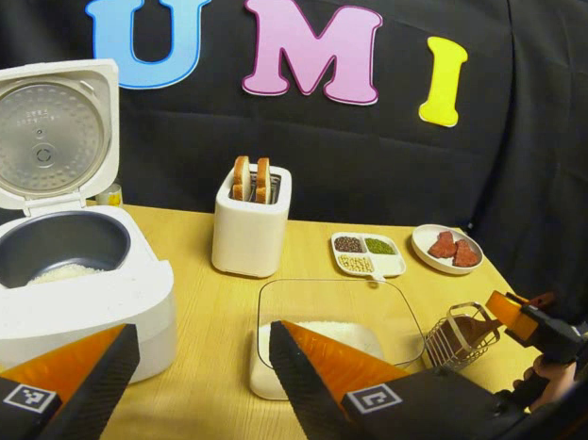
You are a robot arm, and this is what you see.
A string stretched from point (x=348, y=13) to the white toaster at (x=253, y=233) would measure 61.5 cm.
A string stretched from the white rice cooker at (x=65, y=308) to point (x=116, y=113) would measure 30.4 cm.
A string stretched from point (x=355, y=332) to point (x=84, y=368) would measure 42.5 cm.
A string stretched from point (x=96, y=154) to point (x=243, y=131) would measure 37.3 cm.
